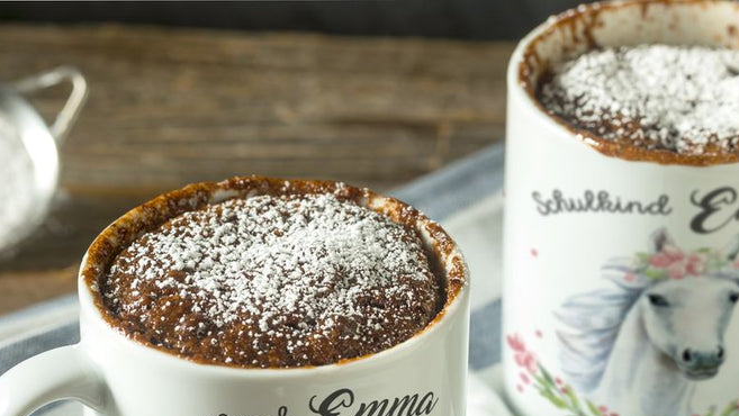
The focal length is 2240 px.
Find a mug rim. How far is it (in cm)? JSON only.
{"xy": [268, 187], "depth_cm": 51.8}
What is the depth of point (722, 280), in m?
0.565
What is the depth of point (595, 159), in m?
0.551
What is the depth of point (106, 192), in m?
0.742
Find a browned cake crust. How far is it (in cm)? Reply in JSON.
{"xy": [275, 276], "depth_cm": 48.0}
